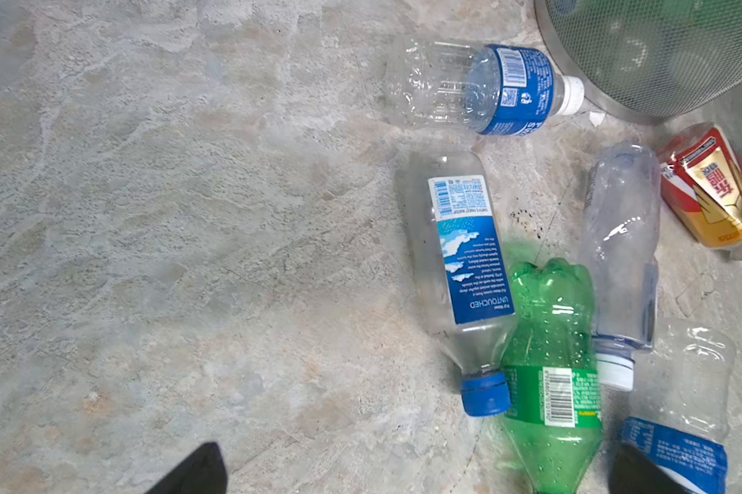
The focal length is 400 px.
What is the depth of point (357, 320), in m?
0.278
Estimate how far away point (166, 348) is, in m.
0.241
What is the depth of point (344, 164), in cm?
30.5
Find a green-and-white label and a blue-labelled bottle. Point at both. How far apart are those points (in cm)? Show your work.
Green-and-white label: at (554, 395), depth ≈ 24.4 cm
Blue-labelled bottle: at (459, 265), depth ≈ 25.2 cm
Offset across the image ≈ 9.2 cm
Depth offset = 25.2 − 24.4 = 0.8 cm
Total distance = √(offset across the image² + depth offset²) = √(9.2² + 0.8²) = 9.2 cm
